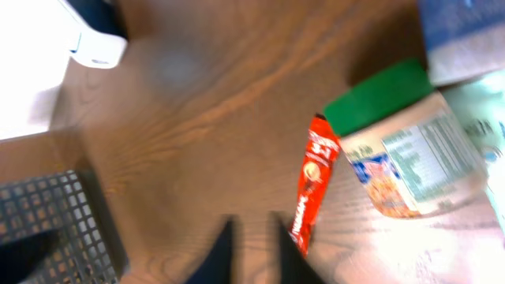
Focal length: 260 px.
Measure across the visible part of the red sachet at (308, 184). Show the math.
Physical size: about 2.7 cm
Edge pixels: (298, 183), (325, 188)
Apparent size = sqrt((325 - 298)^2 + (188 - 183)^2) = 27 px
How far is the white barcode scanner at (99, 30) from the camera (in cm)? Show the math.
Physical size: about 8.6 cm
Edge pixels: (65, 37), (120, 27)
Apparent size = sqrt((120 - 65)^2 + (37 - 27)^2) = 56 px
Distance = focal length * physical size / apparent size = 260 * 8.6 / 56 = 39.9 cm
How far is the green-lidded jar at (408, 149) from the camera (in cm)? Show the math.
Physical size: about 8.1 cm
Edge pixels: (366, 79), (445, 210)
Apparent size = sqrt((445 - 366)^2 + (210 - 79)^2) = 153 px
Distance = focal length * physical size / apparent size = 260 * 8.1 / 153 = 13.8 cm
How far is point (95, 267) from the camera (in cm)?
65.6
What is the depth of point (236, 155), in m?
0.324
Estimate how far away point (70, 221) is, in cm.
64.4
